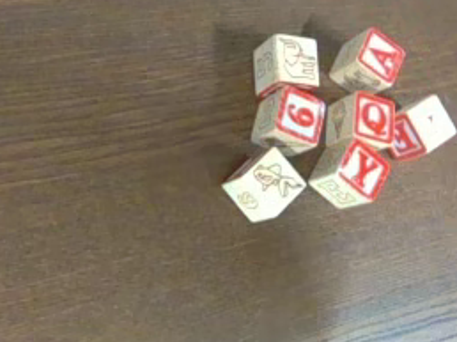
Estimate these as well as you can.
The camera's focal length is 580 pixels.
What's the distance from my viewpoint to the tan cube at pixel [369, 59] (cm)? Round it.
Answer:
37cm.
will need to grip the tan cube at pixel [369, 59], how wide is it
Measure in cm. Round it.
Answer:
4cm.
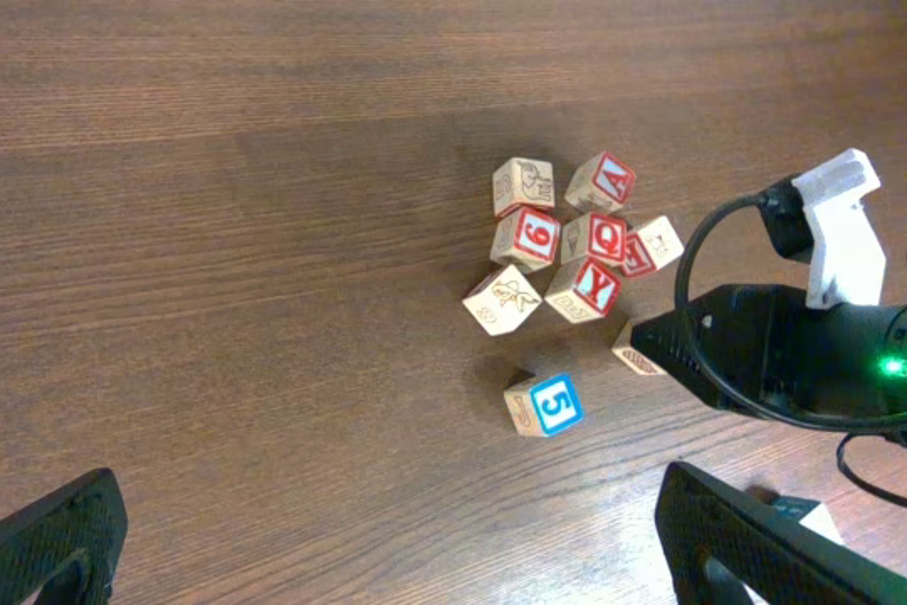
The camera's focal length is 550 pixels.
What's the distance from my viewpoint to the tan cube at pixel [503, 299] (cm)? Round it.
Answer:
33cm.
